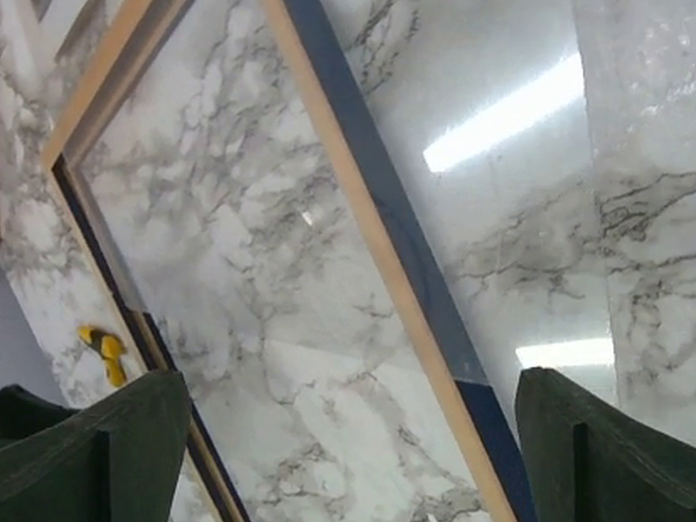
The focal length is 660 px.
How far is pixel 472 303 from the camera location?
0.903 feet

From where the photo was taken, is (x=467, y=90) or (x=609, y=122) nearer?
(x=609, y=122)

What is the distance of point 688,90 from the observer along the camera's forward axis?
0.187m

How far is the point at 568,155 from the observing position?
221 millimetres

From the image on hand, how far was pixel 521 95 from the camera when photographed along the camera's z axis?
0.745 ft

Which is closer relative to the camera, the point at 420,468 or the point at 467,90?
the point at 467,90

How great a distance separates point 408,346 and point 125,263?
11.89 inches

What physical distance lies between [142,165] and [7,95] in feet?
0.741

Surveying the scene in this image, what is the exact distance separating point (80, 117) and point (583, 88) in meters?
0.349

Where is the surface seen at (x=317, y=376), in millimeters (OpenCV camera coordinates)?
(-17, 67, 381)

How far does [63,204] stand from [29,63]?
0.367 ft

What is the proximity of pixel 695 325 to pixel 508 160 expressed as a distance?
3.35 inches

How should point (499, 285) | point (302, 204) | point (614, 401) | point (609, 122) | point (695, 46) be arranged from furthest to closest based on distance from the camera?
point (302, 204) > point (499, 285) > point (614, 401) > point (609, 122) > point (695, 46)

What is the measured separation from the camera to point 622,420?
10.3 centimetres

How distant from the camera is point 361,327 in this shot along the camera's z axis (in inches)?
13.21

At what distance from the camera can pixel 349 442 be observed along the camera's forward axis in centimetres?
38.1

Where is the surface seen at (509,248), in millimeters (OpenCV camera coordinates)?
(62, -5, 252)

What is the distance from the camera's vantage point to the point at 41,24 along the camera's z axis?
1.536 feet

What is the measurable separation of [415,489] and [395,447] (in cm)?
2.6

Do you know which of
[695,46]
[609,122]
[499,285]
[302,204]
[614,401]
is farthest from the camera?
[302,204]

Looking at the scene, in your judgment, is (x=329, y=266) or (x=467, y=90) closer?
(x=467, y=90)

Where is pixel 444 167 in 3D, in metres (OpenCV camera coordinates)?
(0.038, -0.037, 0.262)

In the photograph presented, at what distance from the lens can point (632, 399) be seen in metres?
0.233
